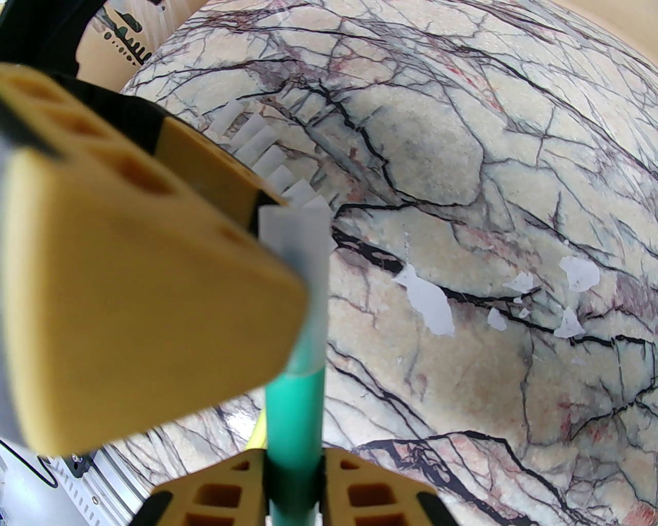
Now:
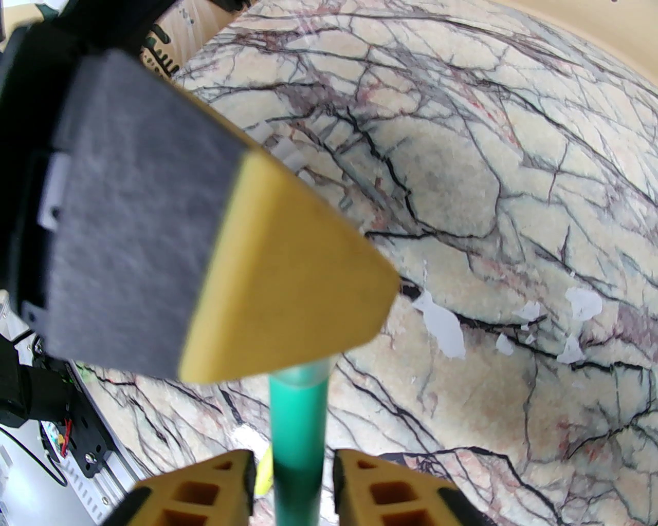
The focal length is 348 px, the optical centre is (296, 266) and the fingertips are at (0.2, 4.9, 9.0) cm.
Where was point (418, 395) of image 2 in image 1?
[405, 377]
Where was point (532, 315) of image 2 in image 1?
[525, 286]
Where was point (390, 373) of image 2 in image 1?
[374, 354]
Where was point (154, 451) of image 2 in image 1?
[138, 447]
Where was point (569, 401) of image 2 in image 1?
[569, 379]
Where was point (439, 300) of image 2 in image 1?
[423, 274]
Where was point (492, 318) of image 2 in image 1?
[482, 291]
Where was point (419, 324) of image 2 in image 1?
[402, 300]
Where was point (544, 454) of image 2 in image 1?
[544, 437]
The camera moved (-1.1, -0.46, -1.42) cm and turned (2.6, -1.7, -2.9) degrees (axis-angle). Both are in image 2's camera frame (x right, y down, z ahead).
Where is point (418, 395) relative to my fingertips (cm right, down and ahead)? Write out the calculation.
In image 1: (405, 377)
Lens distortion: small
With the camera's turn undone = (405, 377) rotated by (-2.6, 1.7, 2.9) degrees = (412, 402)
Parallax in y = 402 - 395 = 7 px, too small to triangulate
Depth by eye ≈ 20.3 cm
Right of the camera ≈ 7.9 cm
Down from the camera ≈ 8.4 cm
From the fingertips = (right, down, depth) - fingertips = (7.9, 8.4, 20.3) - (0.2, 4.9, 9.0) = (7.7, 3.5, 11.3) cm
Would the fingertips close on that exact spot? no
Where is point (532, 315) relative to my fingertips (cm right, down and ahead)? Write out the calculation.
In image 1: (525, 286)
Lens distortion: small
With the camera's turn undone = (525, 286) rotated by (-2.6, 1.7, 2.9) degrees = (539, 315)
Parallax in x = 539 - 532 = 7 px, too small to triangulate
Depth by eye ≈ 19.0 cm
Right of the camera ≈ 16.1 cm
Down from the camera ≈ 3.3 cm
From the fingertips = (right, down, depth) - fingertips = (16.1, 3.3, 19.0) - (0.2, 4.9, 9.0) = (15.9, -1.6, 10.0) cm
Would the fingertips close on that exact spot? no
